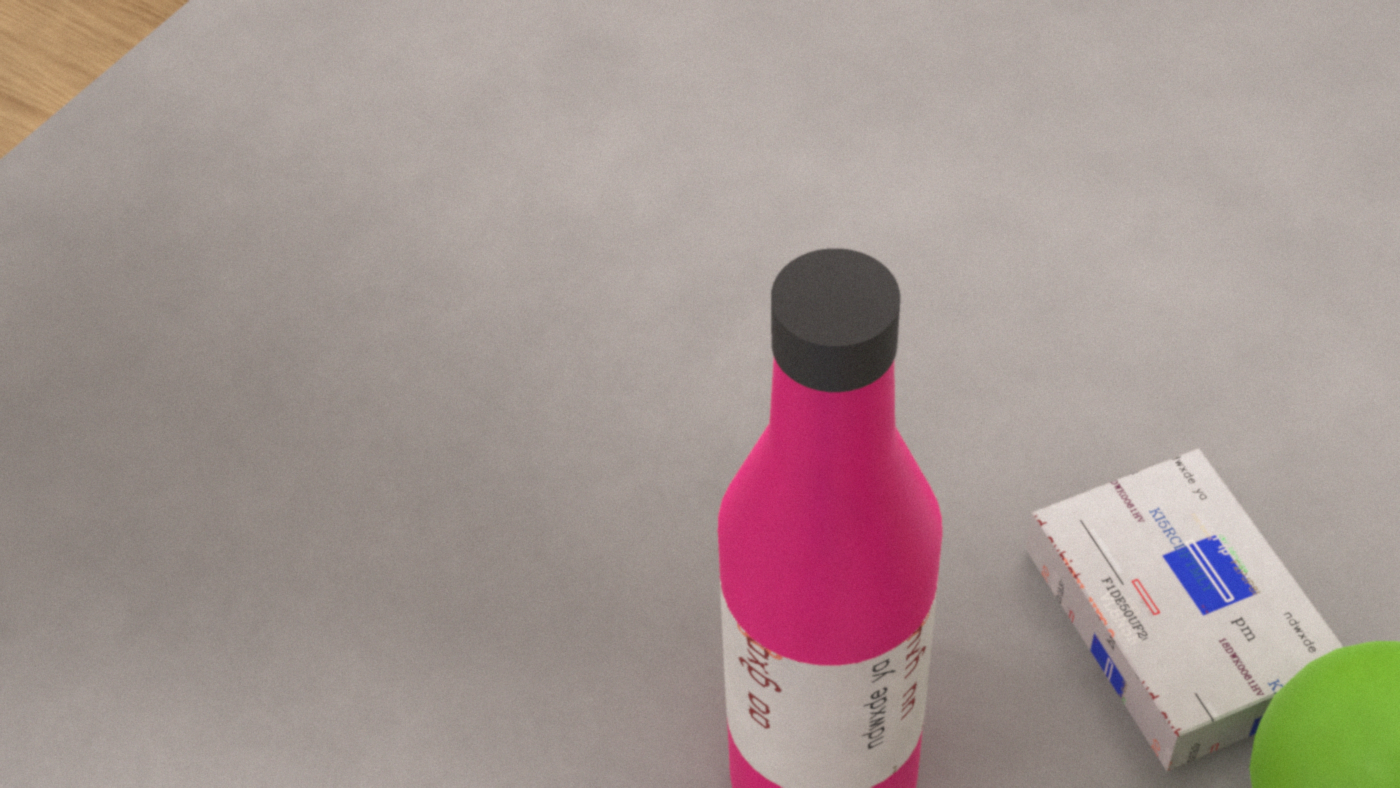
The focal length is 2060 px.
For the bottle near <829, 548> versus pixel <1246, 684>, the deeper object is pixel <1246, 684>.
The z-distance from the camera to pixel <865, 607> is 0.530 m.
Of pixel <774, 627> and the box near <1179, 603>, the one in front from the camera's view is pixel <774, 627>.
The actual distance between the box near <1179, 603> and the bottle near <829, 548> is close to 0.191 m.
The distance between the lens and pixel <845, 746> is 0.584 m.
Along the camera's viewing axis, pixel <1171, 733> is 0.638 m out.
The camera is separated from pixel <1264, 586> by 0.666 m.
